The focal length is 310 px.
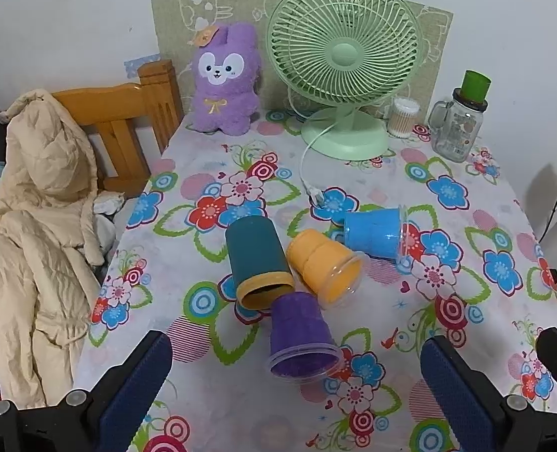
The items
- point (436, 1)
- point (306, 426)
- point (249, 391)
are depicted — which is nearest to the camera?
point (306, 426)

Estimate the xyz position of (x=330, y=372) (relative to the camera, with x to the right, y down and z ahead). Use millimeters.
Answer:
(56, 161, 306)

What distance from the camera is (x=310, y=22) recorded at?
0.33m

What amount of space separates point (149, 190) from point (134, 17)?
39.0 centimetres

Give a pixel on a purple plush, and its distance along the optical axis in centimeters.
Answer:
(225, 81), 52.3 centimeters

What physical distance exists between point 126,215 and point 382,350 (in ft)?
2.14

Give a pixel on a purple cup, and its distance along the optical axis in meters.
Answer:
(299, 338), 0.266 meters

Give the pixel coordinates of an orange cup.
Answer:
[324,265]

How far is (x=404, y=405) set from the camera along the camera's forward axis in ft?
0.90

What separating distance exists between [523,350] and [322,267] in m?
0.31

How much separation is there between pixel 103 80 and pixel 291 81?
0.49 meters

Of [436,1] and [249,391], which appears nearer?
[249,391]

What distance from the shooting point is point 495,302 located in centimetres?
34.7

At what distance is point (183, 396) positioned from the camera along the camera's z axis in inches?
11.41

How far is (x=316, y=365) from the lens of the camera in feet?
0.98

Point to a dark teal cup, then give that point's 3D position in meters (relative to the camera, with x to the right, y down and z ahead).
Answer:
(257, 260), at (-0.023, 0.038, 0.340)

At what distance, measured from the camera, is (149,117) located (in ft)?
2.07

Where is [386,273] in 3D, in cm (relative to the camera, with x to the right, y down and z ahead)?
(14.3, 6.3, 38.7)

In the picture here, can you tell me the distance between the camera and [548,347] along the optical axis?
97 mm

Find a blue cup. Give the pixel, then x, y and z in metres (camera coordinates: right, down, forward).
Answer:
(377, 230), at (0.121, 0.005, 0.363)

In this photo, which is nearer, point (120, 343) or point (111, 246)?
point (120, 343)

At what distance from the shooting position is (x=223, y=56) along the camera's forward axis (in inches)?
20.03

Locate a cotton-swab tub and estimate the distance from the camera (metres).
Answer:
(402, 115), 0.560 metres
